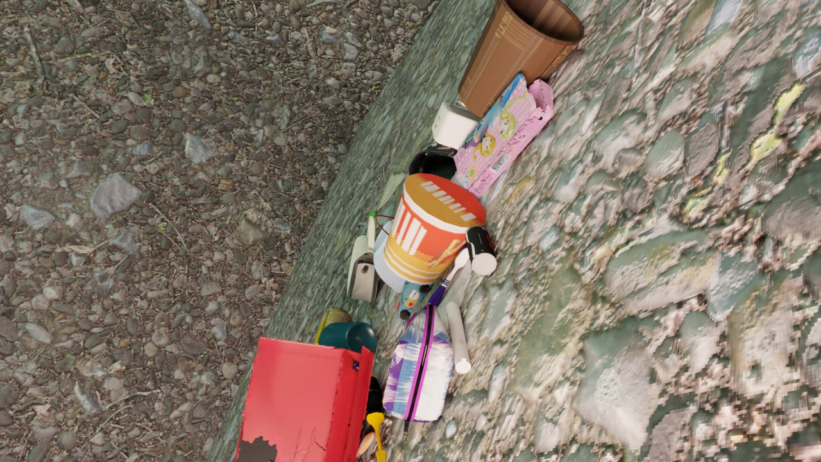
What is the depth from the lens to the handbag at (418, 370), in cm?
72.8
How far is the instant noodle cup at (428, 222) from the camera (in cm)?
85.3
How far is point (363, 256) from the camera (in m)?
1.158
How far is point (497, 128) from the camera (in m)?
0.835
